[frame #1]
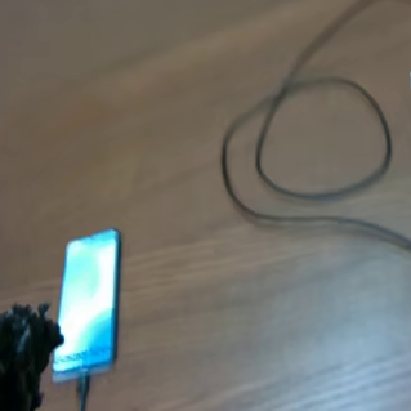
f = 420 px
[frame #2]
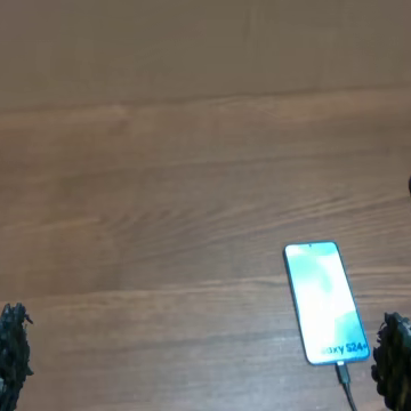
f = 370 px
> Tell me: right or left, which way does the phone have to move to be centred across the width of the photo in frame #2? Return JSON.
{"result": "left"}
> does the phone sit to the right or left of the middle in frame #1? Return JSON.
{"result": "left"}
